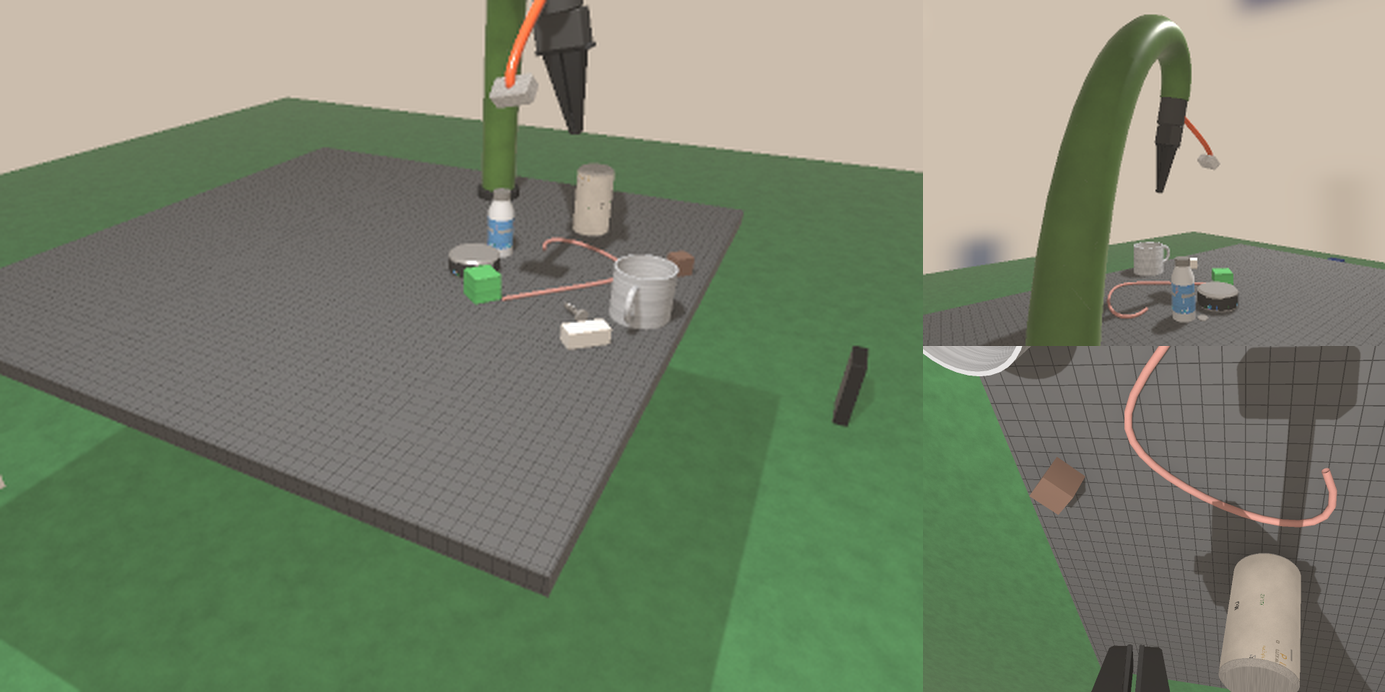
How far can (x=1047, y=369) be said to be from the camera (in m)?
0.351

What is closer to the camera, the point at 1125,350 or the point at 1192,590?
the point at 1125,350

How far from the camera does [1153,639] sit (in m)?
0.590

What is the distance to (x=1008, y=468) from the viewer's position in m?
1.697

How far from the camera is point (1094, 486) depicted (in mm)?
426

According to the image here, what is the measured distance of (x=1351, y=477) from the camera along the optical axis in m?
0.350

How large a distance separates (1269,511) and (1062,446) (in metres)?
0.194

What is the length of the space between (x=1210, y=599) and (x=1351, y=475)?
0.721ft

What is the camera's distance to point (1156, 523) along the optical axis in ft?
1.442

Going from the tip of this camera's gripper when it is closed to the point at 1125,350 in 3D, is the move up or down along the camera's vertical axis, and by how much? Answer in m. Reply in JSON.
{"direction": "up", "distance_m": 0.165}

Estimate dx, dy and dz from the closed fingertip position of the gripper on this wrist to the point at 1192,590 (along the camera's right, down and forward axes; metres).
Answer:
(0.049, 0.038, 0.358)

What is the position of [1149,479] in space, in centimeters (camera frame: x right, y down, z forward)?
(-0.4, -3.6, 40.2)

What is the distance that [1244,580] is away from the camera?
1.351 feet

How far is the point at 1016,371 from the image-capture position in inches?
14.16

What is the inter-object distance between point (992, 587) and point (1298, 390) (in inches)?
88.99

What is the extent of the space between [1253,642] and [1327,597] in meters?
0.138

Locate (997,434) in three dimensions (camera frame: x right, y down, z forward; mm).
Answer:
(-552, -299, 1594)

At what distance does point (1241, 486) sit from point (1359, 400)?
0.381ft

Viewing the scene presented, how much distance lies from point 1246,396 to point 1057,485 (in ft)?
0.583

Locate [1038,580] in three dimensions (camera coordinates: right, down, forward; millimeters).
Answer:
(-554, 294, 2170)

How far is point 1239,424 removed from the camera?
34.2cm
